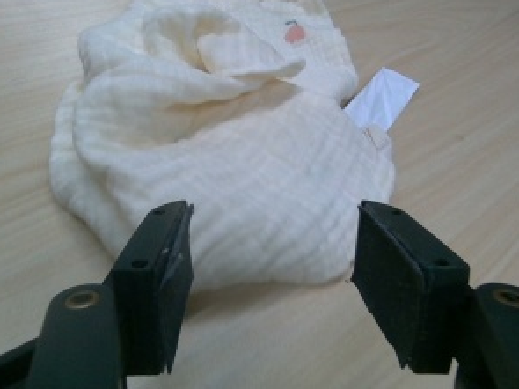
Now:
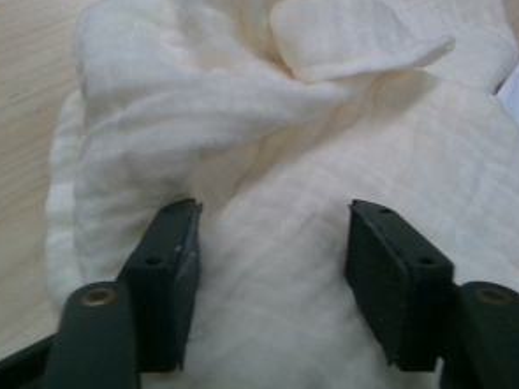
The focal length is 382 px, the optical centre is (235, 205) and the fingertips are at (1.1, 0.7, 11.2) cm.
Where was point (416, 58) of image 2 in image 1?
[280, 68]
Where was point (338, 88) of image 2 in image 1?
[238, 82]
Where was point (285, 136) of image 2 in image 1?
[210, 114]
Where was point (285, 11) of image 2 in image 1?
[206, 40]
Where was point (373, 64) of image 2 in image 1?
[256, 69]
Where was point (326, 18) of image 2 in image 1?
[230, 45]
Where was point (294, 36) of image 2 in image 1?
[211, 53]
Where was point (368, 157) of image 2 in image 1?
[258, 125]
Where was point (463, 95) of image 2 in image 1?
[316, 97]
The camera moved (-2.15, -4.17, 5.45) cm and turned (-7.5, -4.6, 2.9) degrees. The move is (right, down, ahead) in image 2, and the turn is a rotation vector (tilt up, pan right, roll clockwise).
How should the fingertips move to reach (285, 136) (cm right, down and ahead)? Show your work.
Match in image 1: (210, 114)
Lens distortion: small
Without the rotation = (210, 114) rotated by (7.5, 4.6, -2.9) degrees = (234, 60)
Shift in y = 60 - 136 = -76 px
Pixels from centre = 60 - 205 = -145 px
Depth = (focal length · move down - pixels from centre · move ahead) / shift = (382 · (-4.17) - (-145) · 5.45) / (-76) = (-1592.94 - (-790.25)) / (-76) = -802.69 / (-76) = 10.6 cm
Right of the camera = (x - centre x) · depth / focal length = (285 - 235) · 10.6 / 382 = 1.4 cm
Down from the camera = (y - centre y) · depth / focal length = (136 - 205) · 10.6 / 382 = -1.9 cm
From the fingertips = (right, down, depth) - fingertips = (1.4, -1.9, 10.6) - (1.1, 0.7, 11.2) = (0.3, -2.6, -0.6) cm
Between the fingers? no
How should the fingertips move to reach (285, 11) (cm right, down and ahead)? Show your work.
Match in image 1: (206, 40)
Lens distortion: small
Without the rotation = (206, 40) rotated by (7.5, 4.6, -2.9) degrees = (226, -21)
Shift in x = 226 - 285 = -59 px
Pixels from centre = 226 - 235 = -9 px
Depth = (focal length · move right - pixels from centre · move ahead) / shift = (382 · (-2.15) - (-9) · 5.45) / (-59) = (-821.3 - (-49.05)) / (-59) = -772.25 / (-59) = 13.1 cm
Right of the camera = (x - centre x) · depth / focal length = (285 - 235) · 13.1 / 382 = 1.7 cm
Down from the camera = (y - centre y) · depth / focal length = (11 - 205) · 13.1 / 382 = -6.7 cm
From the fingertips = (right, down, depth) - fingertips = (1.7, -6.7, 13.1) - (1.1, 0.7, 11.2) = (0.6, -7.4, 1.9) cm
Between the fingers? no
